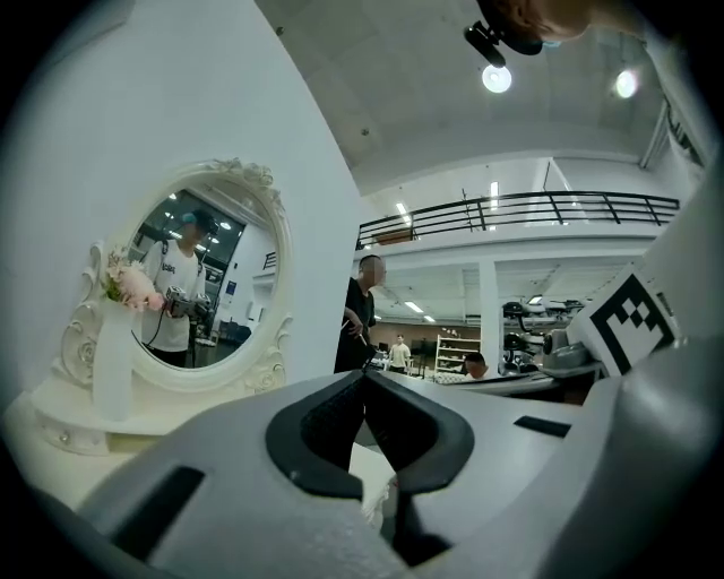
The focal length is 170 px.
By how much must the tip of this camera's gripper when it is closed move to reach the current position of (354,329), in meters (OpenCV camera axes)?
(-0.054, 0.203, 0.883)

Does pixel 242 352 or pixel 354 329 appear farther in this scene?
pixel 354 329

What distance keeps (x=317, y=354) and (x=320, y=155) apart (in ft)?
3.152

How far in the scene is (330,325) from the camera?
79.6cm

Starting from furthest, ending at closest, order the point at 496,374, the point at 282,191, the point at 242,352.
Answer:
the point at 496,374 > the point at 282,191 > the point at 242,352

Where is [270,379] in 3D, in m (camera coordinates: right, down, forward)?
(-0.296, 0.302, 0.475)

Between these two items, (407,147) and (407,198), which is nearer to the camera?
(407,147)

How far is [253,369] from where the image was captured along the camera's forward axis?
1.461ft

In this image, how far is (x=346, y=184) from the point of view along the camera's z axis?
94.0 cm

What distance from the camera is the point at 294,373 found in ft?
1.917

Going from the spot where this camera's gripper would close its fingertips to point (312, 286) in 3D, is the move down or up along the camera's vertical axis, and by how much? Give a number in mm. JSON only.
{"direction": "up", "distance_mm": 53}

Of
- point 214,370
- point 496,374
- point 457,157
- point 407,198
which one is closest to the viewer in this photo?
point 214,370

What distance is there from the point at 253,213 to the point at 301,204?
198mm

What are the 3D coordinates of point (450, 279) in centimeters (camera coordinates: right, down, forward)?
(169.6, -12.9, 305.9)

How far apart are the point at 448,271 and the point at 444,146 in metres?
2.991

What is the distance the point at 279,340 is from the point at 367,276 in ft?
2.729

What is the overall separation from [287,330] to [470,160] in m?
4.668

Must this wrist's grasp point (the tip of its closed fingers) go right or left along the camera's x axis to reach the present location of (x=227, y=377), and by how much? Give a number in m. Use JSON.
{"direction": "left", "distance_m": 0.385}

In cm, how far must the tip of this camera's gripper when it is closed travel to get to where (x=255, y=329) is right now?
53.5

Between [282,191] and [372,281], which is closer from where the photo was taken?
[282,191]

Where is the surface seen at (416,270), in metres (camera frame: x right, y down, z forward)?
(0.933, -0.271, 2.838)

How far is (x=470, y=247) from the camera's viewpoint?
228.3cm

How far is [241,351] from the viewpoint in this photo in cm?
43.5

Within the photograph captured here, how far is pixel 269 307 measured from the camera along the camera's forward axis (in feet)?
1.768

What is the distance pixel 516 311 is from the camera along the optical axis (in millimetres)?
1706

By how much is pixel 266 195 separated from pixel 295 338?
521 mm

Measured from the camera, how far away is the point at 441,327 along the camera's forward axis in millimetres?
5179
